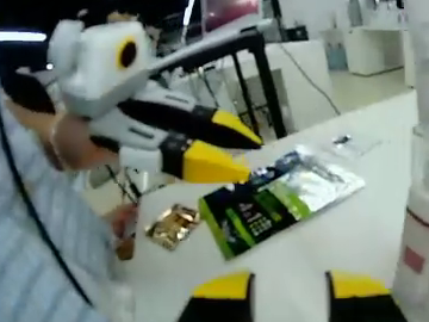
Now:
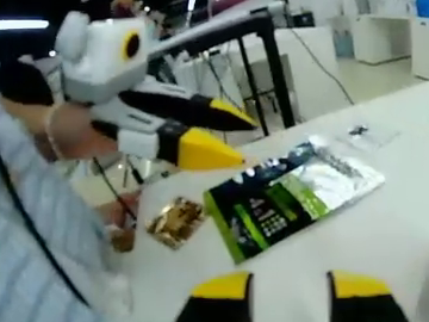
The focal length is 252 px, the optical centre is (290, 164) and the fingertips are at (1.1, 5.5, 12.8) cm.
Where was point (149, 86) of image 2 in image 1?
[151, 94]
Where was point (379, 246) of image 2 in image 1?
[358, 243]
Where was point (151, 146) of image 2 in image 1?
[155, 162]
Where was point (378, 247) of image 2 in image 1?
[356, 244]
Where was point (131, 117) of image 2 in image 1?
[133, 131]
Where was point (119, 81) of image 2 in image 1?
[116, 93]
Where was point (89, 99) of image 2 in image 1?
[86, 114]
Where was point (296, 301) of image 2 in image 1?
[287, 300]
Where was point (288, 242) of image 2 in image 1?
[274, 240]
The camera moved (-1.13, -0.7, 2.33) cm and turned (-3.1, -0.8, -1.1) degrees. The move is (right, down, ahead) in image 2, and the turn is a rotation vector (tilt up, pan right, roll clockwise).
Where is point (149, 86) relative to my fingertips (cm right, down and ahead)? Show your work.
In image 1: (151, 94)
Lens distortion: too large to triangulate
Depth by eye: about 20.8 cm
Right of the camera: about -13.7 cm
Down from the camera: about -7.5 cm
From the fingertips = (right, down, depth) - fingertips = (-13.7, -7.5, 20.8) - (1.1, 5.5, 12.8) = (-14.8, -13.0, 8.0) cm
Between the fingers? no
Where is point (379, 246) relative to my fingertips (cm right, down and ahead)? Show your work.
In image 1: (358, 243)
Lens distortion: too large to triangulate
Depth by eye: about 17.9 cm
Right of the camera: about 6.9 cm
Down from the camera: about 6.4 cm
From the fingertips = (right, down, depth) - fingertips = (6.9, 6.4, 17.9) - (1.1, 5.5, 12.8) = (5.8, 0.9, 5.1) cm
Between the fingers? no
